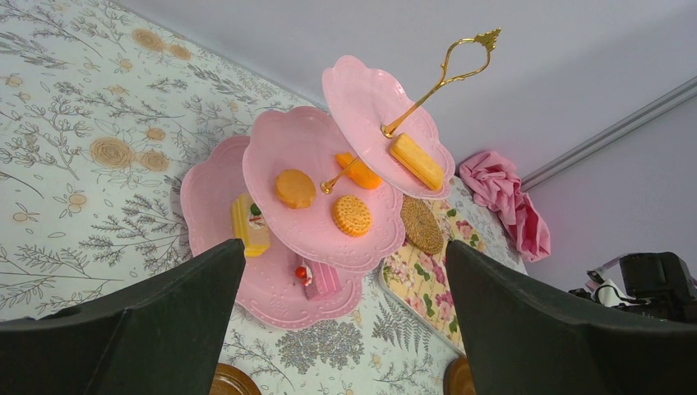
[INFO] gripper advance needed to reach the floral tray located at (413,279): 184 millimeters
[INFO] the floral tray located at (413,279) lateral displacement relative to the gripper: 101 millimeters right
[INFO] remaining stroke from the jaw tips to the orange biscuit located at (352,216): 147 millimeters
